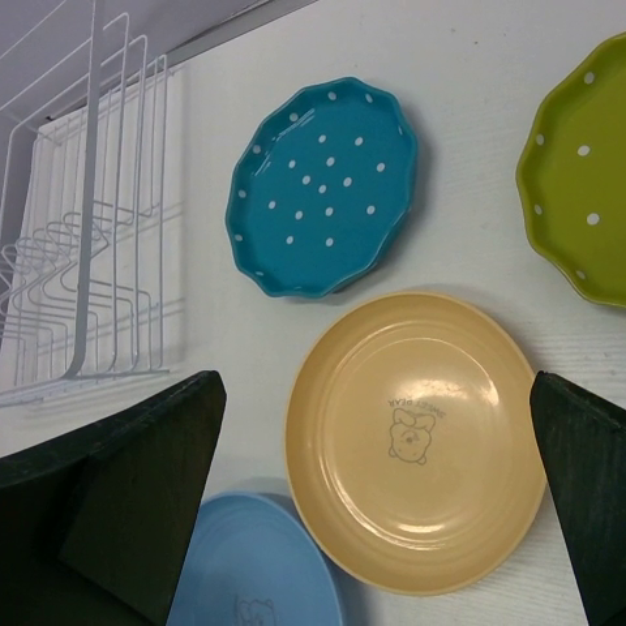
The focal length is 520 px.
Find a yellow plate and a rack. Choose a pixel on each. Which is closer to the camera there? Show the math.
Yellow plate: pixel (417, 479), depth ≈ 35.6 cm
Rack: pixel (63, 292), depth ≈ 63.8 cm
Comparison: 35.6 < 63.8
Closer: yellow plate
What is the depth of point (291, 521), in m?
0.389
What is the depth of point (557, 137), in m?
0.345
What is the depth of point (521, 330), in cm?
34.3
